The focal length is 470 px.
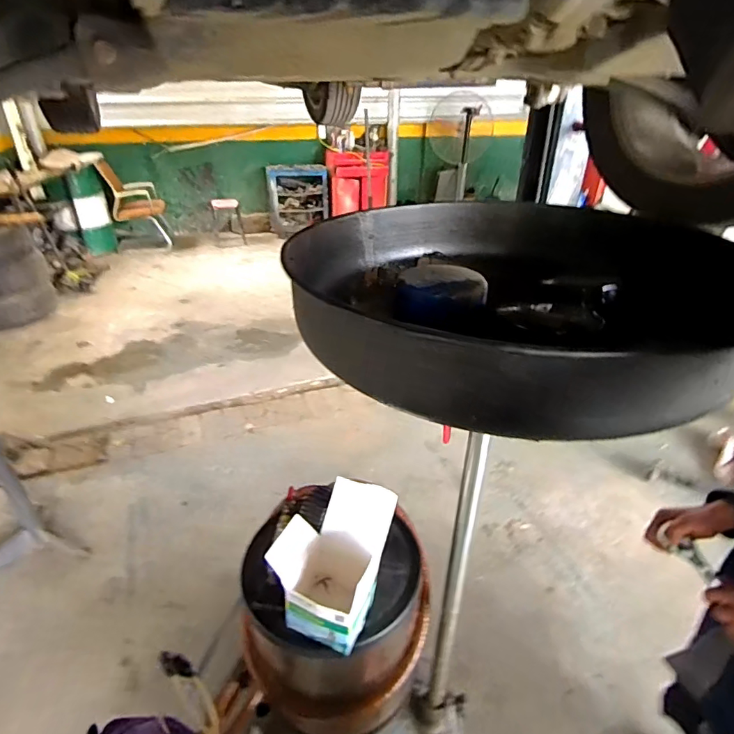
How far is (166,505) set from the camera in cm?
217.9

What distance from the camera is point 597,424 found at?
281 millimetres

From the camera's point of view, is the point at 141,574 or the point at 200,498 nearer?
the point at 141,574

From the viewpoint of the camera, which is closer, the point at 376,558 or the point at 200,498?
the point at 376,558

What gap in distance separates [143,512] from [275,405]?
93.5 cm

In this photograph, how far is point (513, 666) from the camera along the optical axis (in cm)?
166.6

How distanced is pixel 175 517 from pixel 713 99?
2292mm

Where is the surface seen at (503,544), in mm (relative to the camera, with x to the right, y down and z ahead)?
(592, 767, 2022)

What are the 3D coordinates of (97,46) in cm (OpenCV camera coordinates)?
(-29.5, -35.2, 51.3)

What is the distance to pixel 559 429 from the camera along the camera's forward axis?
10.92 inches

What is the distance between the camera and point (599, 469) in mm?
2354

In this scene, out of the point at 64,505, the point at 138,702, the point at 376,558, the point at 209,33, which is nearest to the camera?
the point at 209,33

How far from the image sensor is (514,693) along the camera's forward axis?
161.2cm

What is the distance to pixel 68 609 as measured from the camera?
5.762ft

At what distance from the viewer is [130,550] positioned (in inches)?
76.72

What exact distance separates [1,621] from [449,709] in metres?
1.81

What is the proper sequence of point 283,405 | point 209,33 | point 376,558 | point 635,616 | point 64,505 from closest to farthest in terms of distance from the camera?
1. point 209,33
2. point 376,558
3. point 635,616
4. point 64,505
5. point 283,405

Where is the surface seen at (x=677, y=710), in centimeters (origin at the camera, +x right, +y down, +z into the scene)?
(69.9, 77.3, 105.1)

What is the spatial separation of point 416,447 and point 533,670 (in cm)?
100.6

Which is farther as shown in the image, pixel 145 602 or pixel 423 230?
pixel 145 602

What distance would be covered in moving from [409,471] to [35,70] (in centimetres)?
199.5

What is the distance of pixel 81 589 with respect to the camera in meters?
1.81

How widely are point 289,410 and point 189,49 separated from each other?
243.2 cm
